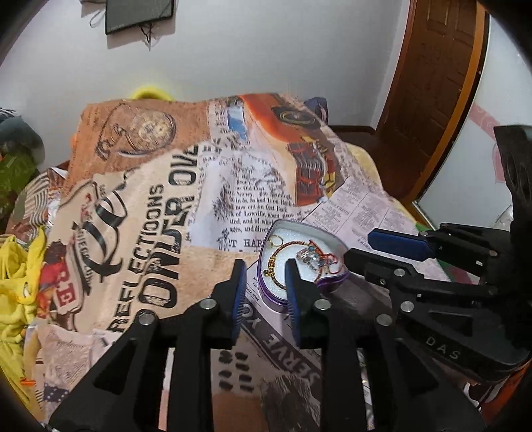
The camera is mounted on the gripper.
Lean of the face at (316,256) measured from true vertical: 79 deg
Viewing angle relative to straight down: 46 deg
